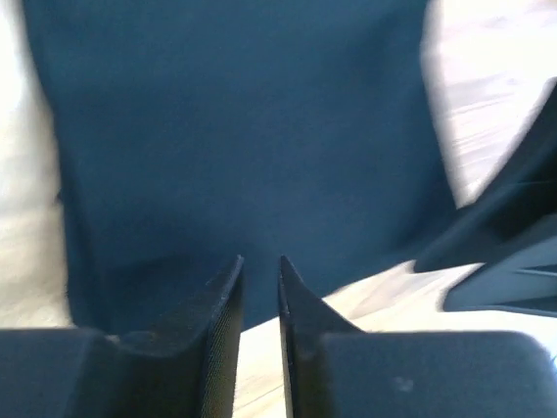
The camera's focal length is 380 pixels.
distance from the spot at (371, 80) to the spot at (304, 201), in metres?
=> 0.095 metres.
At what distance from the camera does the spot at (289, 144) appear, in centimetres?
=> 21.6 centimetres.
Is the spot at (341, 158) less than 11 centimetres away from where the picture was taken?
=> No.
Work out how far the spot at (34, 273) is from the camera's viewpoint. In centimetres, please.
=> 15.8 centimetres.
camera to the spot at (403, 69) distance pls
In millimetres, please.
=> 271 millimetres.
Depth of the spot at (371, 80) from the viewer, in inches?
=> 9.9 inches.
